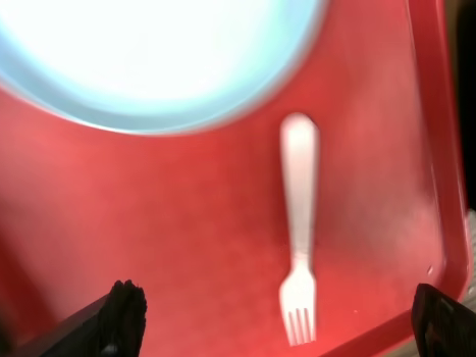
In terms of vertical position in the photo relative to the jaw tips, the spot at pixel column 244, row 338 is further down.
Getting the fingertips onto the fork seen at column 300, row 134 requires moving 1.4 centimetres right, 0.9 centimetres up and 12.9 centimetres forward.
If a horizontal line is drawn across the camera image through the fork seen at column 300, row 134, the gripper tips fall below it.
